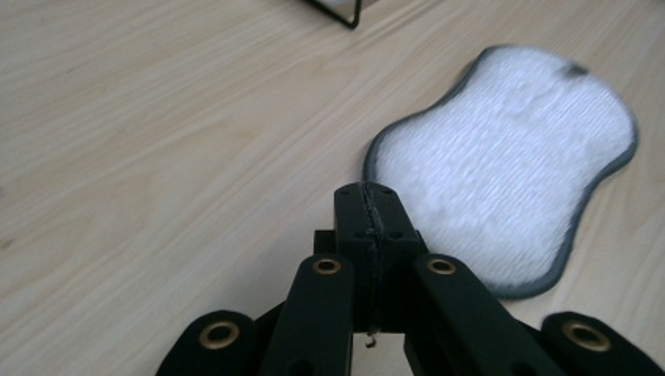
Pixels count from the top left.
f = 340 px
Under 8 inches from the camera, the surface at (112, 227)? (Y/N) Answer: Y
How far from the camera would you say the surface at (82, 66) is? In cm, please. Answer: Close to 19.2 centimeters.
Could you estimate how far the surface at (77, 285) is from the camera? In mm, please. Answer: Depth: 132 millimeters.
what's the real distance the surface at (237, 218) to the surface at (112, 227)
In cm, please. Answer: approx 5.3 centimeters
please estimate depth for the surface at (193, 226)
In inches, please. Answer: Roughly 5.9 inches.
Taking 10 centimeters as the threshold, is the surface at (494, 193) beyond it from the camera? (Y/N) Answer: Y
